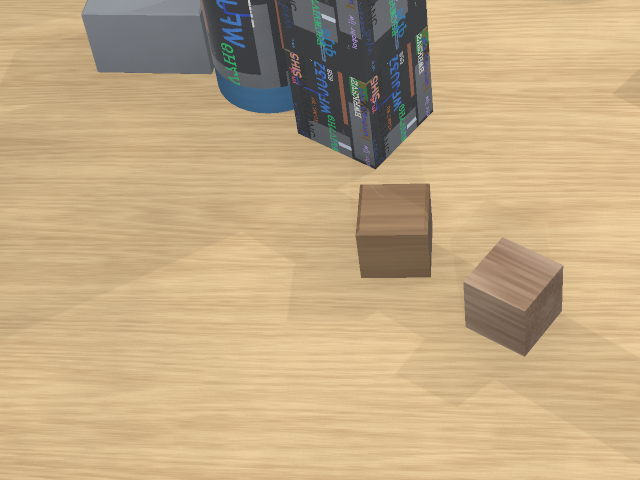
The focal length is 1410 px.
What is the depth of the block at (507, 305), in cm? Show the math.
Real span ≈ 3.8 cm
Endpoints: (491, 339), (534, 252)
Apparent span = √((534 − 491)² + (339 − 252)²) = 97 px
Depth = focal length × real span ÷ apparent span = 1410 × 3.8 ÷ 97 = 55.2 cm
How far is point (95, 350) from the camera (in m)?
0.563
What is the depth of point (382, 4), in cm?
56.4
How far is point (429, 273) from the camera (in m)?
0.566
